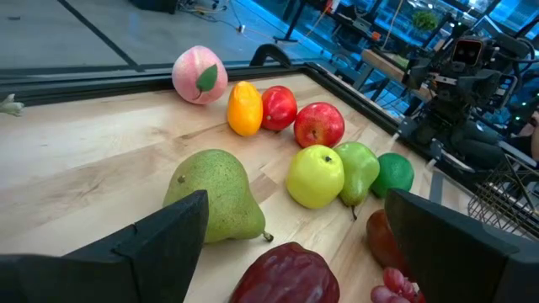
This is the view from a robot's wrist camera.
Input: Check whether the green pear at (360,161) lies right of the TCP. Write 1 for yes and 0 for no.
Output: 1
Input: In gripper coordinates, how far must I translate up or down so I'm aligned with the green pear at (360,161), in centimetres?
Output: The TCP, moving up or down in the gripper's own frame to center on the green pear at (360,161), needs to go 8.2 centimetres down.
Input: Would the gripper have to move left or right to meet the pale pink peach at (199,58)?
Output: Relative to my fingers, the pale pink peach at (199,58) is on my left.
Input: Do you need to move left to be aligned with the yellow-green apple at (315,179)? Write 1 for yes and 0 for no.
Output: 0
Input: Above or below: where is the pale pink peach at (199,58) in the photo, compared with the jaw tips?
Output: The pale pink peach at (199,58) appears above the jaw tips in the photo.
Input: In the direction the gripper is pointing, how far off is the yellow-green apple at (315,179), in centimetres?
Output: The gripper's remaining advance to be level with the yellow-green apple at (315,179) is 19.0 centimetres.
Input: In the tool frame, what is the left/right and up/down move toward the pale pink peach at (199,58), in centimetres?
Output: The sideways and vertical offset from the gripper's axis to the pale pink peach at (199,58) is 11.2 centimetres left and 5.2 centimetres up.
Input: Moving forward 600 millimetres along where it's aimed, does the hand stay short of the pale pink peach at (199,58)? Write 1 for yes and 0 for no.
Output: 0
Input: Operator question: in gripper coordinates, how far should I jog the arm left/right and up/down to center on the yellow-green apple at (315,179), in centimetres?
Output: The sideways and vertical offset from the gripper's axis to the yellow-green apple at (315,179) is 3.9 centimetres right and 8.0 centimetres down.
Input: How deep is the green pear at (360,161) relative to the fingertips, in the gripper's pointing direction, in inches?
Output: Ignoring sideways offset, the green pear at (360,161) is ahead of the fingertips along the gripper's axis by 10.0 inches.
